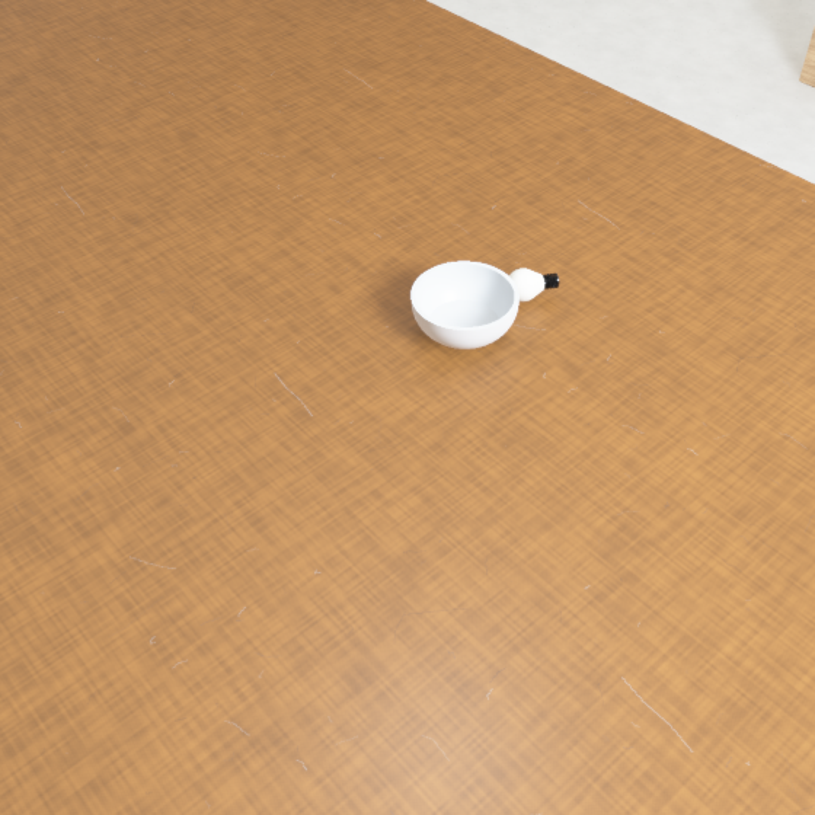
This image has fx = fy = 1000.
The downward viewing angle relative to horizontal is 46°.
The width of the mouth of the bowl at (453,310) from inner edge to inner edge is 83 millimeters.
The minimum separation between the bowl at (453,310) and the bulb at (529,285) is 9 millimeters.
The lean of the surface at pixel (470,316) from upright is 90°.
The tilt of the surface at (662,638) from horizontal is 0°.
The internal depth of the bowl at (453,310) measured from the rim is 30 millimeters.
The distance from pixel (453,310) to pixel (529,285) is 69 millimeters.
